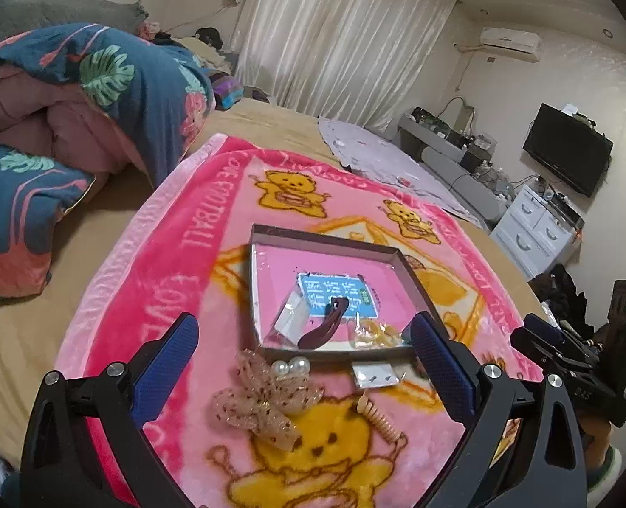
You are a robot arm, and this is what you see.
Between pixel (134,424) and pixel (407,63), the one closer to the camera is pixel (134,424).
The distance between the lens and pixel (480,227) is 42.8 inches.
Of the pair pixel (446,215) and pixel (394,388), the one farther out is pixel (446,215).
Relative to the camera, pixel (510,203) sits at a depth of 59.7 inches.
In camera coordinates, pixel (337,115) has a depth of 101.2 inches.
